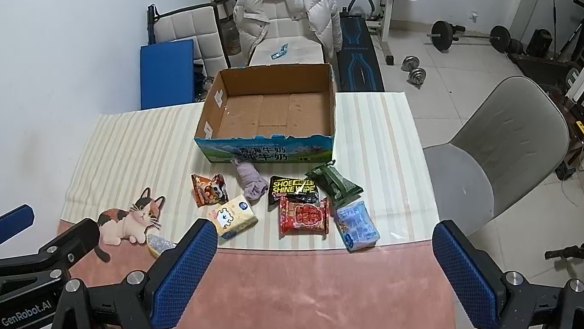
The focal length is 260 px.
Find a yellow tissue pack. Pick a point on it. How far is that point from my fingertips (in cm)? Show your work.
Where the fingertips would meet: at (327, 218), depth ~ 12.9 cm
Yellow tissue pack: at (232, 216), depth ~ 52.8 cm
Ahead = object depth - fingertip depth = 52.8 - 12.9 = 39.9 cm
Right of the fingertips ~ -20.3 cm
Down from the fingertips ~ 11.6 cm
Straight-line distance = sqrt(ahead**2 + right**2 + down**2) = sqrt(39.9**2 + (-20.3)**2 + 11.6**2) = 46.2 cm
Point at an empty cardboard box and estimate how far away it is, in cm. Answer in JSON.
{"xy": [266, 112], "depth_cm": 73.4}
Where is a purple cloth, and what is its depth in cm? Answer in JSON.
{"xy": [252, 184], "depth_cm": 59.1}
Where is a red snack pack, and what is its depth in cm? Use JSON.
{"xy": [303, 216], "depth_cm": 54.7}
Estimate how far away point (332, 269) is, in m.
0.499
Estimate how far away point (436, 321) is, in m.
0.431
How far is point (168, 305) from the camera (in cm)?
6.9
